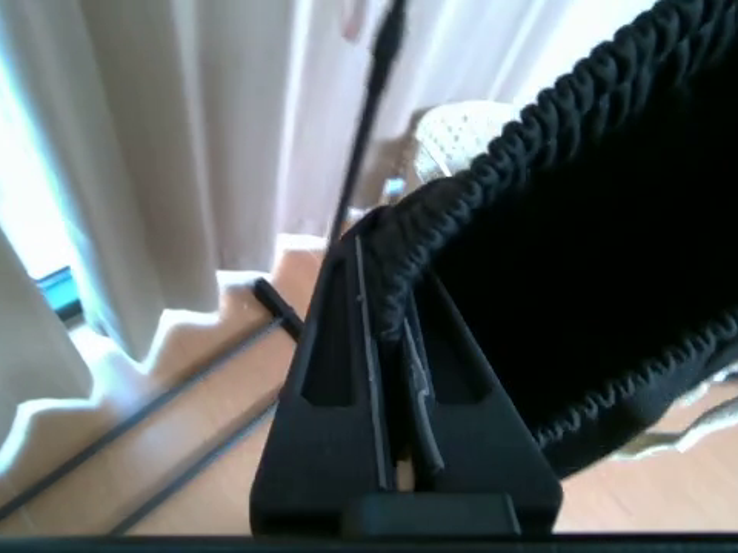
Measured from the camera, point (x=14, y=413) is 96 centimeters away.
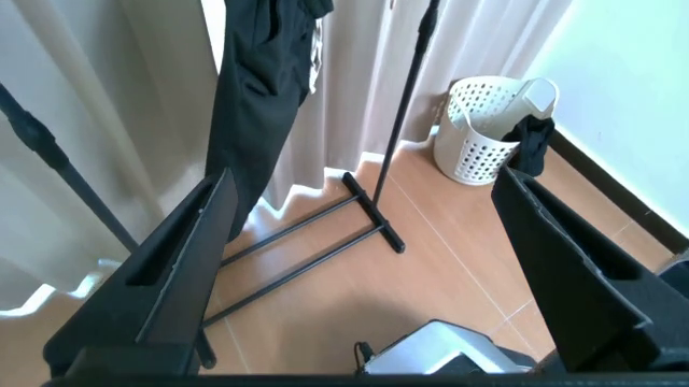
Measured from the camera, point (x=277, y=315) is 119 centimeters away.
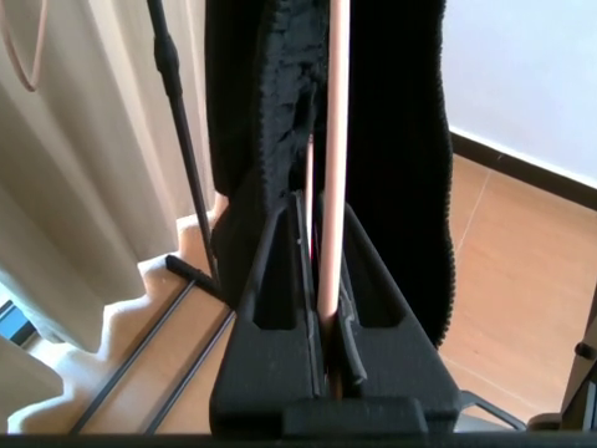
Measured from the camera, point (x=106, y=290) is 112 centimeters away.
